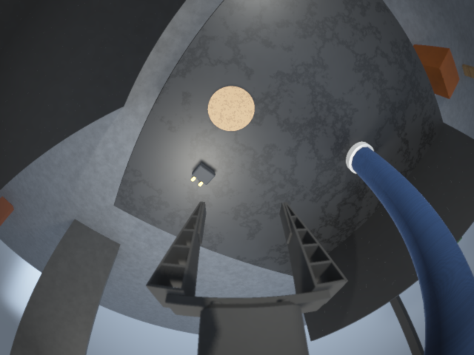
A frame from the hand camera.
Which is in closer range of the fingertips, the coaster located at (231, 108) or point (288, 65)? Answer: Among the coaster and point (288, 65), the end effector's fingertips are closer to the coaster.
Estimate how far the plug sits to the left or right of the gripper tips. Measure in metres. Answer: Measured sideways from the fingers, the position of the plug is 0.080 m left.
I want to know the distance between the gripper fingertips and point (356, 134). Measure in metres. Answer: The separation between the fingertips and point (356, 134) measures 0.430 m.
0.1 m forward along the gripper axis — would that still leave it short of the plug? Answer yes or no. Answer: Yes.
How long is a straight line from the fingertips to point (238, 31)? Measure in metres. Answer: Point (238, 31) sits 0.340 m from the gripper's fingertips.
